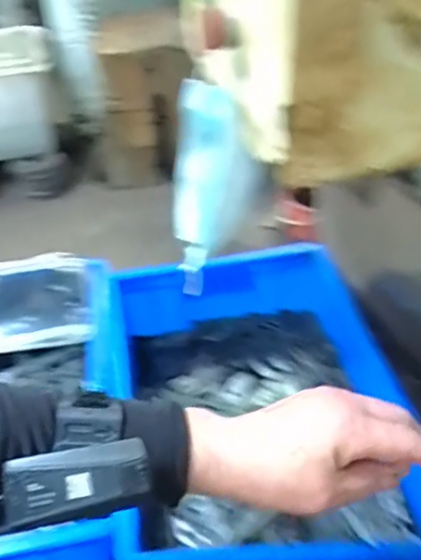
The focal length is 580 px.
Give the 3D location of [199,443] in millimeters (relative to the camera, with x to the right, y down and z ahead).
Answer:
(-6, 96, 344)

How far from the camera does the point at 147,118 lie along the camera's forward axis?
2.066 meters

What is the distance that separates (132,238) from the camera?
7.287 ft

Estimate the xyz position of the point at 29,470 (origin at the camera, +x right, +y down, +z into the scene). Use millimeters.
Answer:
(-89, 93, 287)

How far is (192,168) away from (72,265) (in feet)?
0.901

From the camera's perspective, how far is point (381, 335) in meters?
0.719

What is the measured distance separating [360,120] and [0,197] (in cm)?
197.8

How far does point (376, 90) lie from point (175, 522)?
44.9 centimetres

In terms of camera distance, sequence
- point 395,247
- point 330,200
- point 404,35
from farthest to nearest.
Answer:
point 330,200, point 395,247, point 404,35

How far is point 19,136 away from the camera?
81.09 inches

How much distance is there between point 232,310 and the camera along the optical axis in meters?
0.828

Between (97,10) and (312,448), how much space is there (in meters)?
2.336

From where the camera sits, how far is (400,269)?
24.37 inches

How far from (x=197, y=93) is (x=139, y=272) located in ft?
1.064

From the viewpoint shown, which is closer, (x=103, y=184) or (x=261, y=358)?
(x=261, y=358)

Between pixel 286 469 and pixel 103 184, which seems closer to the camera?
pixel 286 469

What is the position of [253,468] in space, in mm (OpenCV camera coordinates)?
(24, 108, 337)

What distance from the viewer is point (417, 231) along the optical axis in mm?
562

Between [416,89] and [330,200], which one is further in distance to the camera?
[330,200]

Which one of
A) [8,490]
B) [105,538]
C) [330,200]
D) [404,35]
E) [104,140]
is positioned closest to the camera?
[8,490]

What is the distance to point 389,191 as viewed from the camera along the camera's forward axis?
0.572 metres

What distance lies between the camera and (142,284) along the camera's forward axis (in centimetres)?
78.8

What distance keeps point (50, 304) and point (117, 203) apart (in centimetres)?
148.2
